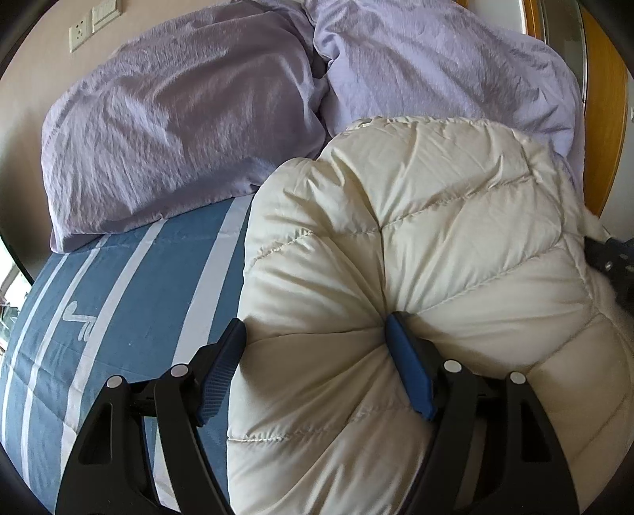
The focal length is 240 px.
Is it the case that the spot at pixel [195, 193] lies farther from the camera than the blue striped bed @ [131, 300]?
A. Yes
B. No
A
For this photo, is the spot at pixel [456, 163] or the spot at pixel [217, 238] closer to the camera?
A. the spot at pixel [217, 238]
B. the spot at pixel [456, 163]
B
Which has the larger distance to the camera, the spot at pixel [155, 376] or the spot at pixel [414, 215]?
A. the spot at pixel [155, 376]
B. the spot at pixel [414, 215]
A
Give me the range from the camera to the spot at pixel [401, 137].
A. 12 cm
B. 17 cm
A
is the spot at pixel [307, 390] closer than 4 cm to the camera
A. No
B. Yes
A
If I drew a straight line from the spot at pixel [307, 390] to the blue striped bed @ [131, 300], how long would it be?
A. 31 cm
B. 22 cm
B
